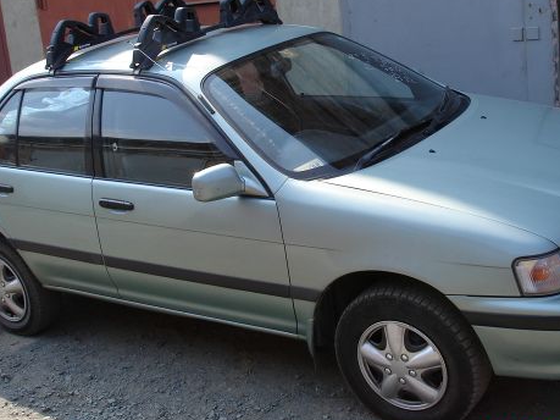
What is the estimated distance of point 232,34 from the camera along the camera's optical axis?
4863 mm

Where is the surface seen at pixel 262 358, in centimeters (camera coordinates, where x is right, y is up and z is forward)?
(-9, -79, 480)

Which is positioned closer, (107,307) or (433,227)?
(433,227)

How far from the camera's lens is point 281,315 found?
13.5ft

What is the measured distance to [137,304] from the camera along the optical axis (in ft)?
15.5

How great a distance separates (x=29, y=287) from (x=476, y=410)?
8.77 ft

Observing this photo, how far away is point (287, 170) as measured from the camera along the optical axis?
3987 mm

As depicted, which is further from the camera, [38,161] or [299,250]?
[38,161]

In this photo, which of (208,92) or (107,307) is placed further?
(107,307)

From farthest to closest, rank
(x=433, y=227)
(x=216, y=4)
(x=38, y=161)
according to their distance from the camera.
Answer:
(x=216, y=4), (x=38, y=161), (x=433, y=227)

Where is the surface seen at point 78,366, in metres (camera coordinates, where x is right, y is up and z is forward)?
(-1.12, -0.87, 5.06)

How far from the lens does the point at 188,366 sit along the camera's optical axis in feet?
15.9

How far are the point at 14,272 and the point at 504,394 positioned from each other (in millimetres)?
2891

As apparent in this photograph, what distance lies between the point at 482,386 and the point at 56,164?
252cm

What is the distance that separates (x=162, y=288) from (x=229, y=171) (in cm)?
91

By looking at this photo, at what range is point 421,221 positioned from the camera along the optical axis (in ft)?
11.6

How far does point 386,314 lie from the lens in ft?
12.2

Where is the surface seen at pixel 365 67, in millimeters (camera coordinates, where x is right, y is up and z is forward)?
(463, 771, 4866)

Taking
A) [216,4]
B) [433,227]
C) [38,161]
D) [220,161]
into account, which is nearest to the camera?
[433,227]

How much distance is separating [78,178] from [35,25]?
21.0 feet

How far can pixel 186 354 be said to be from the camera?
4988mm

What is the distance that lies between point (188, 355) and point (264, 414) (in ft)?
2.74

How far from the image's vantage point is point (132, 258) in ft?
14.9
